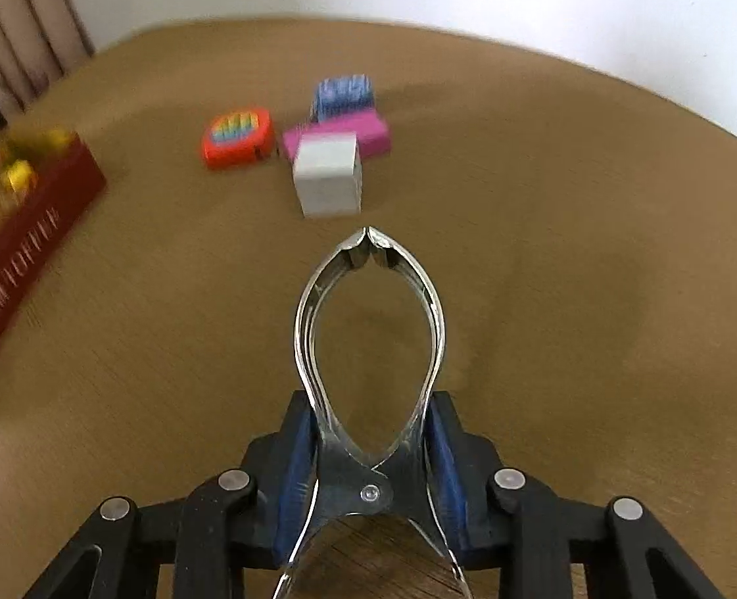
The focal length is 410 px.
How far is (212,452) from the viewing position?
160 mm

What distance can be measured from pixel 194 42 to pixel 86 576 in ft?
1.963

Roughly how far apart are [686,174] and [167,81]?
52.1 centimetres

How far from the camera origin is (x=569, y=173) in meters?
0.230

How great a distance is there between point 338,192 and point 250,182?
0.245 feet

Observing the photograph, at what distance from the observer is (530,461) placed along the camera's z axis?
0.480 ft

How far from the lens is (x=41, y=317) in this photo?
0.692 ft

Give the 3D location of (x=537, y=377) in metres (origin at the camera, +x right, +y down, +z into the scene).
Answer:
(0.074, 0.034, 0.165)

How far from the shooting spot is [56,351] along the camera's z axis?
7.69 inches

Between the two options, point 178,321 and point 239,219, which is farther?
point 239,219

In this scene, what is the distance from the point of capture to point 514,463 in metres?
0.147

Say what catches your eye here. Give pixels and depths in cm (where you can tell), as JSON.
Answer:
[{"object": "pink block", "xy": [366, 133]}, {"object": "white cube", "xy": [327, 176], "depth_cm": 20.2}, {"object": "blue block", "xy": [344, 93], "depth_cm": 25.4}, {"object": "shiny metal spring clamp", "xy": [371, 486], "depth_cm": 9.7}, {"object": "table", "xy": [603, 247], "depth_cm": 19.7}, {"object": "orange-red tape measure", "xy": [236, 139], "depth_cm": 24.8}]

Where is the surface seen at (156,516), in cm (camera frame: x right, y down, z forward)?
(-4.5, 4.6, 6.8)

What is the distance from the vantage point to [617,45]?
0.277 m

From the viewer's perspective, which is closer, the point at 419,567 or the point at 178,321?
the point at 419,567

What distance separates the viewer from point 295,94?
0.309m

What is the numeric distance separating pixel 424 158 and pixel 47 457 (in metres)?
0.292

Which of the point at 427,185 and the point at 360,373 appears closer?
the point at 360,373
